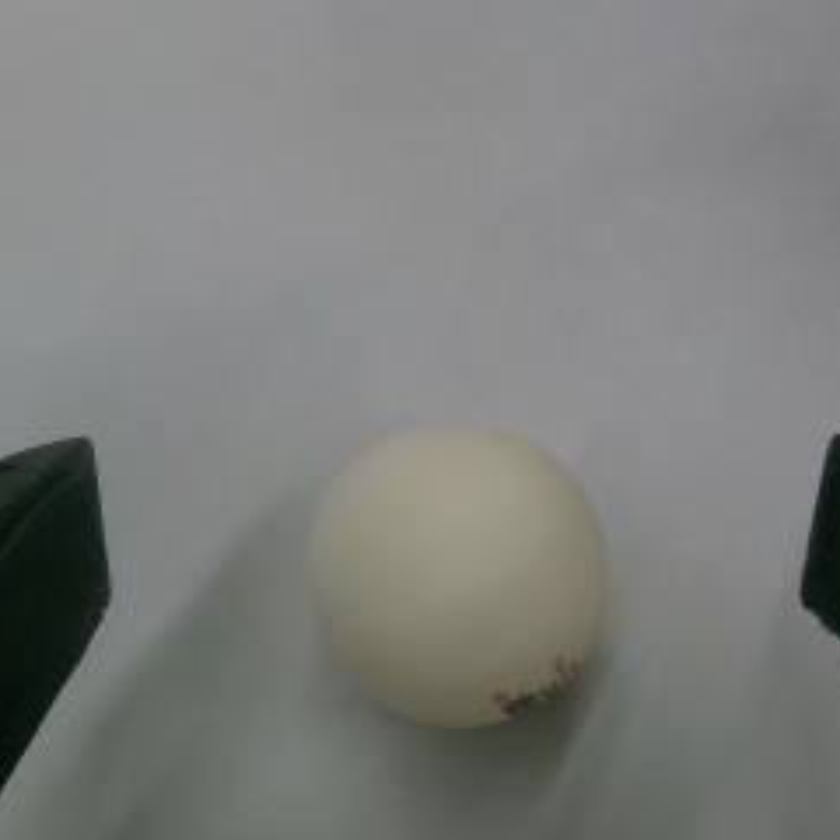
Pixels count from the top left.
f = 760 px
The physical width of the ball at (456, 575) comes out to 37 mm.
